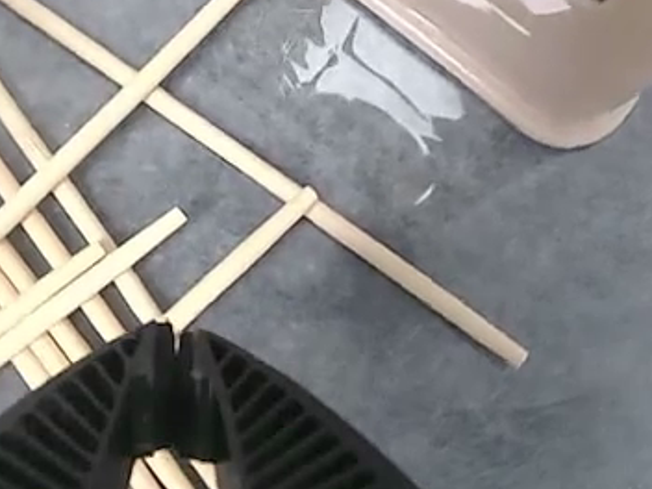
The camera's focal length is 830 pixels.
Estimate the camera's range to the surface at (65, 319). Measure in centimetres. about 19.9 centimetres
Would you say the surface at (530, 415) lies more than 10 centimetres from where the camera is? yes
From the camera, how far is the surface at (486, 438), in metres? about 0.215 metres
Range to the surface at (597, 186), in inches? about 9.1 inches
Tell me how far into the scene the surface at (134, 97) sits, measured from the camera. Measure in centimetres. about 21.3 centimetres
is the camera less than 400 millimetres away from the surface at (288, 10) yes
